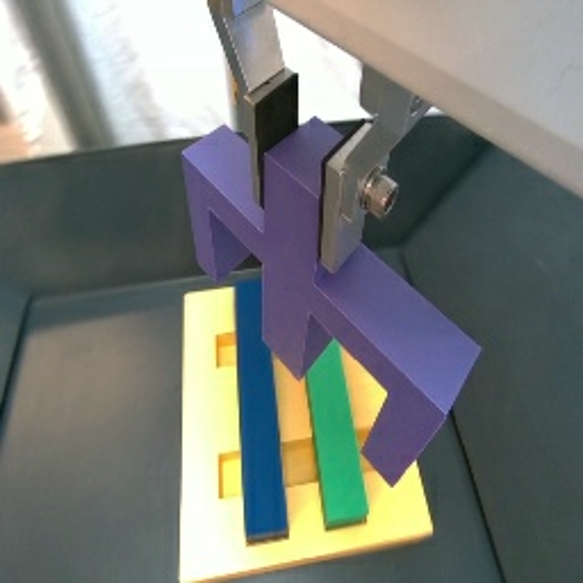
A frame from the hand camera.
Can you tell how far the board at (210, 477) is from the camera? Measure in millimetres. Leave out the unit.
342

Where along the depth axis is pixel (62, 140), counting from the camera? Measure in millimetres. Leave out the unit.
464

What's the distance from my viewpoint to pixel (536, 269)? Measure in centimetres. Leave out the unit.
38.1

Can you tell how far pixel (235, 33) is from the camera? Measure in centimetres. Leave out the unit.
11.8

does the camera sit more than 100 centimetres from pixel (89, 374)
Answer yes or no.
No.

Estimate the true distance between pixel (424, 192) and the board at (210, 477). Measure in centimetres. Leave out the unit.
38.3

